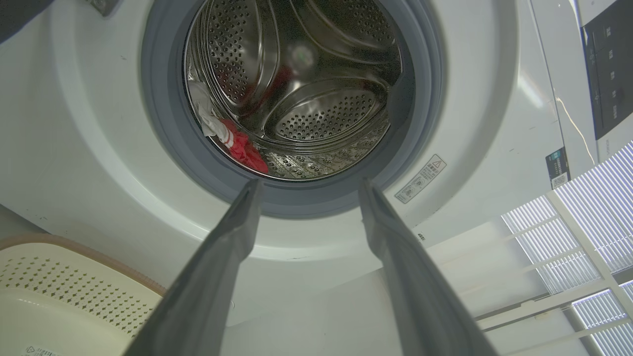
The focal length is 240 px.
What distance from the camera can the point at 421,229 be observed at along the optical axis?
1.213ft

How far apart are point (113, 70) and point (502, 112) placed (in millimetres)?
440

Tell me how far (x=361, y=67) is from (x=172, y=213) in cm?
53.6

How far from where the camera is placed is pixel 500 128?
27.9cm

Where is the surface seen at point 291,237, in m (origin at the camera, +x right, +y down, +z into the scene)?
(-0.040, 0.109, 0.410)

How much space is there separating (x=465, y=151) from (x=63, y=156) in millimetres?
521

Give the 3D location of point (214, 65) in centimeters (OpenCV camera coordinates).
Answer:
(-26.4, -27.9, 63.4)

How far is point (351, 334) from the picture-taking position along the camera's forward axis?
3.259 ft

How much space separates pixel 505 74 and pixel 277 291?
48.3 centimetres

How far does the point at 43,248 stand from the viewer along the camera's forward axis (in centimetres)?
30.6

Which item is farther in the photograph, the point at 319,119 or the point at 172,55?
the point at 319,119

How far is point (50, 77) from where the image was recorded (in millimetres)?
248

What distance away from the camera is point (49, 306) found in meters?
0.36

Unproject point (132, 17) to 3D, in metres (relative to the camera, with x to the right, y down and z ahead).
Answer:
(-0.184, -0.156, 0.237)

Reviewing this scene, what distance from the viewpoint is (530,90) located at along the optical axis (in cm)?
25.6

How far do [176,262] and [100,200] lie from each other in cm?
15.4

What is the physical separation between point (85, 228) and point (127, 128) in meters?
0.21

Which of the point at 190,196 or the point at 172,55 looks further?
the point at 190,196

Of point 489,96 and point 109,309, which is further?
point 109,309

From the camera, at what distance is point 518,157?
301 millimetres

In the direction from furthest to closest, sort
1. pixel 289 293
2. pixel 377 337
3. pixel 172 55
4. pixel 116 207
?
1. pixel 377 337
2. pixel 289 293
3. pixel 116 207
4. pixel 172 55

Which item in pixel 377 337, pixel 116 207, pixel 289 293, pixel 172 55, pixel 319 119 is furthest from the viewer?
pixel 377 337

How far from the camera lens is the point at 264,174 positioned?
0.43 metres
